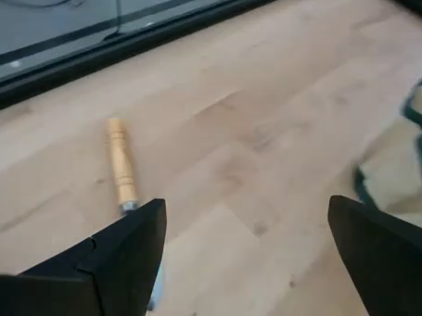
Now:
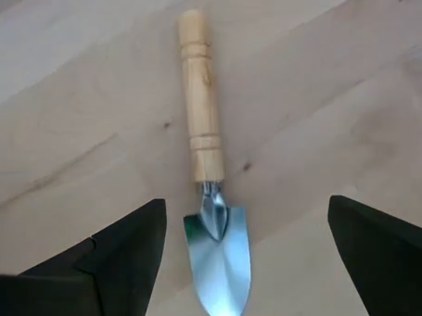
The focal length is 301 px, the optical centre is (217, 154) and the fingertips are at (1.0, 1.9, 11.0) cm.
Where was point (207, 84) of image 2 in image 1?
[124, 151]
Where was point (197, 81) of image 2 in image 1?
[118, 150]
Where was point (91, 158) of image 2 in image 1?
[47, 204]
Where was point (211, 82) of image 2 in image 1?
[127, 151]
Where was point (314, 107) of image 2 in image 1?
[191, 162]
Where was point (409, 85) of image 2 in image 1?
[244, 147]
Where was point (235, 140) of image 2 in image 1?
[144, 182]
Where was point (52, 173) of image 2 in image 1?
[17, 217]
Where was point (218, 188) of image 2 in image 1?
[134, 207]
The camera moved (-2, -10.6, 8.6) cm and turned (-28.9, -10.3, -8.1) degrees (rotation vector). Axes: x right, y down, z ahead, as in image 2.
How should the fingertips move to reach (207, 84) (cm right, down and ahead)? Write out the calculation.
In image 1: (124, 151)
Lens distortion: small
Corrected for the turn = (124, 151) rotated by (28.9, 10.3, 8.1) degrees = (185, -24)
Shift in y = -24 - 84 = -108 px
Pixels from centre = -24 - 154 = -178 px
Depth = (focal length * move down - pixels from centre * move ahead) / shift = (301 * (-10.6) - (-178) * 8.6) / (-108) = (-3190.6 - (-1530.8)) / (-108) = -1659.8 / (-108) = 15.4 cm
Right of the camera = (x - centre x) * depth / focal length = (207 - 217) * 15.4 / 301 = -0.5 cm
Down from the camera = (y - centre y) * depth / focal length = (84 - 154) * 15.4 / 301 = -3.6 cm
Offset = (right, down, depth) - fingertips = (-0.5, -3.6, 15.4) - (1.0, 1.9, 11.0) = (-1.5, -5.5, 4.4) cm
Between the fingers? no
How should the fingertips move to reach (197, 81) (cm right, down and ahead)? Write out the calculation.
In image 1: (118, 150)
Lens distortion: small
Corrected for the turn = (118, 150) rotated by (28.9, 10.3, 8.1) degrees = (179, -26)
Shift in y = -26 - 81 = -107 px
Pixels from centre = -26 - 154 = -180 px
Depth = (focal length * move down - pixels from centre * move ahead) / shift = (301 * (-10.6) - (-180) * 8.6) / (-107) = (-3190.6 - (-1548)) / (-107) = -1642.6 / (-107) = 15.4 cm
Right of the camera = (x - centre x) * depth / focal length = (197 - 217) * 15.4 / 301 = -1.0 cm
Down from the camera = (y - centre y) * depth / focal length = (81 - 154) * 15.4 / 301 = -3.7 cm
Offset = (right, down, depth) - fingertips = (-1.0, -3.7, 15.4) - (1.0, 1.9, 11.0) = (-2.0, -5.6, 4.4) cm
Between the fingers? no
